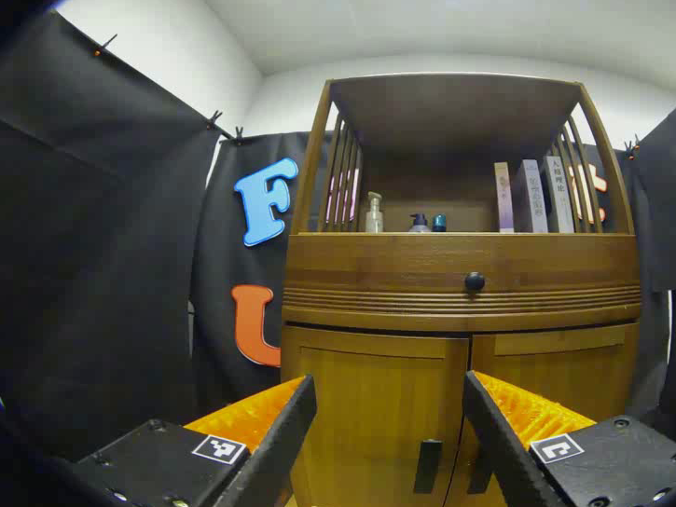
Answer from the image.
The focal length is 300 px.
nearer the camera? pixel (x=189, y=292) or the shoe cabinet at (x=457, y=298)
the shoe cabinet at (x=457, y=298)
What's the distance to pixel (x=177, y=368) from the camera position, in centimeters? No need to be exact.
80 centimeters
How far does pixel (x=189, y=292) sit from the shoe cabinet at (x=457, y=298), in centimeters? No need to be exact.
92 centimeters
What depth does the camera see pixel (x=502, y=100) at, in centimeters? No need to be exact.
54 centimeters
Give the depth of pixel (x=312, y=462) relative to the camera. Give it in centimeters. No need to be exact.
39 centimeters
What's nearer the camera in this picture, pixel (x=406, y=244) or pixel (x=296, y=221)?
pixel (x=406, y=244)
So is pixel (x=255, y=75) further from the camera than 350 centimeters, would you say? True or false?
false
